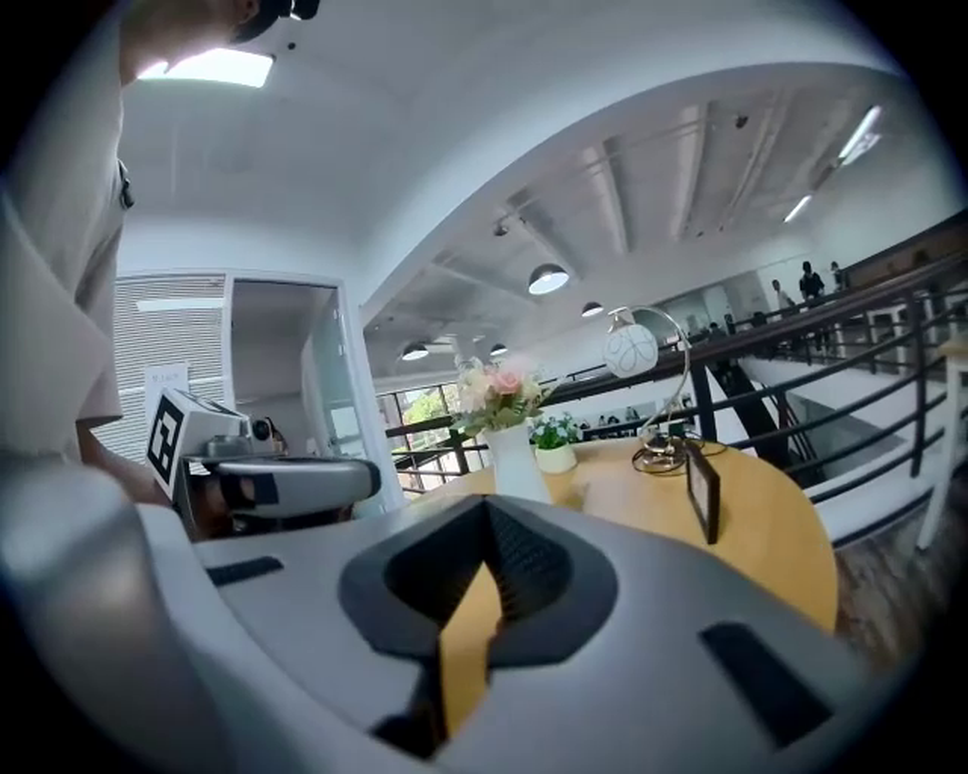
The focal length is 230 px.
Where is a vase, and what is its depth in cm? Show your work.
Position in the image: (516, 464)
Edge pixels: (495, 471), (536, 462)
Apparent size = sqrt((536 - 495)**2 + (471 - 462)**2) = 42 px
Actual size ~ 6.1 cm
Distance from the camera = focal length * actual size / apparent size = 230 * 6.1 / 42 = 33.4 cm
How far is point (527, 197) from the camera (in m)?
2.568
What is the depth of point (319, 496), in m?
0.103
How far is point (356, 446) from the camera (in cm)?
170.0
